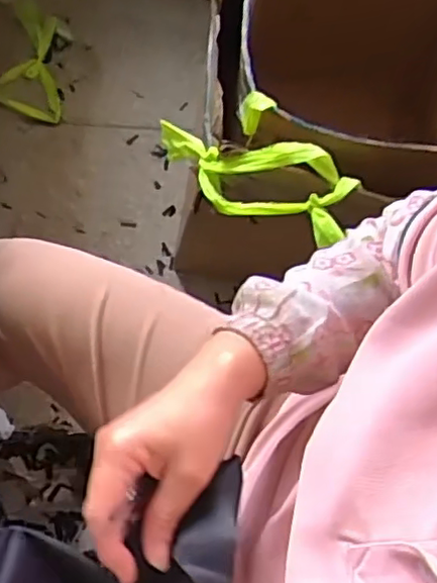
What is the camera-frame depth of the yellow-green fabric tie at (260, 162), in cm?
87.8
